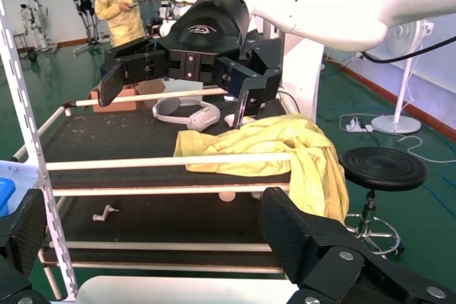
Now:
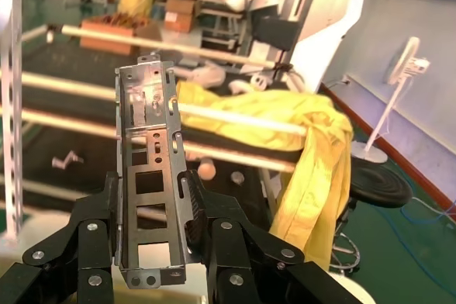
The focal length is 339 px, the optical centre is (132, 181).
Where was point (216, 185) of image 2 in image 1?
[238, 203]
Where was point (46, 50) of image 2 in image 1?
[67, 126]
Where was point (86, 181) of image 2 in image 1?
[124, 227]
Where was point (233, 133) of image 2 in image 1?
[230, 169]
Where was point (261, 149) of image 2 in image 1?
[257, 177]
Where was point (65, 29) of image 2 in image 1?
[79, 103]
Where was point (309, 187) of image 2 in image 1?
[305, 201]
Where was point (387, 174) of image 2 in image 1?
[400, 157]
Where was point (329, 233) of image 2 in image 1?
hidden
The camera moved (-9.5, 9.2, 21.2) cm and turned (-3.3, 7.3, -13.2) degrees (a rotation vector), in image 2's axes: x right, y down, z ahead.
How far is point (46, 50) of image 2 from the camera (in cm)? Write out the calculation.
In image 1: (67, 126)
Lens distortion: small
With the camera's turn undone = (67, 126) rotated by (3.3, -7.3, 13.2) degrees = (38, 85)
Disparity in y = 85 - 50 = 35 px
Pixels from centre = 85 - 181 = -96 px
Depth = (focal length * move down - pixels from centre * move ahead) / disparity = (339 * 9.2 - (-96) * 21.2) / 35 = (3118.8 - (-2035.2)) / 35 = 5154 / 35 = 147.3 cm
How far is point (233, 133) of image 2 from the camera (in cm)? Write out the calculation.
In image 1: (230, 169)
Lens distortion: small
With the camera's turn undone = (230, 169) rotated by (3.3, -7.3, 13.2) degrees = (187, 167)
Disparity in x = 187 - 233 = -46 px
Pixels from centre = 187 - 132 = 55 px
Depth = (focal length * move right - pixels from centre * move ahead) / disparity = (339 * (-9.5) - 55 * 21.2) / (-46) = (-3220.5 - 1166) / (-46) = -4386.5 / (-46) = 95.4 cm
